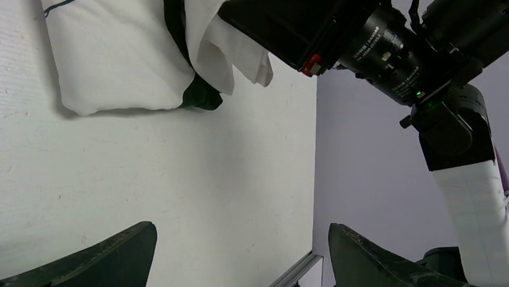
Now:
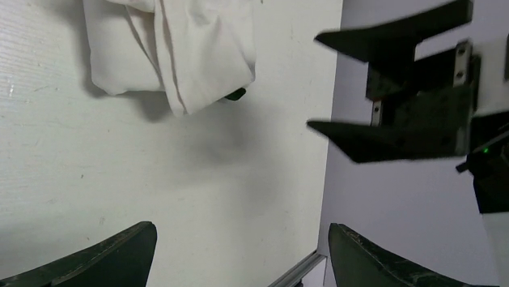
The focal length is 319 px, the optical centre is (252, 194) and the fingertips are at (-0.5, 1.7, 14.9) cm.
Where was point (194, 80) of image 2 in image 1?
[168, 93]
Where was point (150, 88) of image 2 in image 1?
[123, 106]
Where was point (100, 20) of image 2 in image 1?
[66, 44]
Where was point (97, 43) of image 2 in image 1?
[64, 66]
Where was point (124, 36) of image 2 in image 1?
[91, 57]
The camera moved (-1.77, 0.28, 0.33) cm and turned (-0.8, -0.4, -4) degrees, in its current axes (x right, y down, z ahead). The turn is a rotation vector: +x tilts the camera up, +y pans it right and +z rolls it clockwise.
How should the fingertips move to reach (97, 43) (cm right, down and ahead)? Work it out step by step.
Match in image 1: (64, 66)
Lens distortion: small
With the camera's turn undone = (64, 66) rotated by (0.8, 0.4, 4) degrees = (75, 49)
Disparity in x = 75 − 97 = -22 px
Pixels from centre = 75 − 252 = -177 px
Depth = (focal length × move right − pixels from centre × move ahead) / disparity = (319 × (-1.77) − (-177) × 0.33) / (-22) = (-564.63 − (-58.41)) / (-22) = -506.22 / (-22) = 23.0 cm
Right of the camera ≈ -11.3 cm
Down from the camera ≈ -11.0 cm
Offset = (right, down, depth) − fingertips = (-11.3, -11.0, 23.0) − (-0.5, 1.7, 14.9) = (-10.8, -12.7, 8.1) cm
Would the fingertips close on that exact spot? no
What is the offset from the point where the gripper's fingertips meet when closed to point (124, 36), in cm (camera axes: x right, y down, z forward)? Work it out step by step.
Match in image 1: (91, 57)
Lens distortion: small
With the camera's turn undone = (91, 57) rotated by (0.8, 0.4, 4) degrees = (103, 41)
Disparity in x = 103 − 124 = -21 px
Pixels from centre = 103 − 252 = -149 px
Depth = (focal length × move right − pixels from centre × move ahead) / disparity = (319 × (-1.77) − (-149) × 0.33) / (-21) = (-564.63 − (-49.17)) / (-21) = -515.46 / (-21) = 24.5 cm
Right of the camera ≈ -10.0 cm
Down from the camera ≈ -12.3 cm
Offset = (right, down, depth) − fingertips = (-10.0, -12.3, 24.5) − (-0.5, 1.7, 14.9) = (-9.5, -14.0, 9.6) cm
Would the fingertips close on that exact spot? no
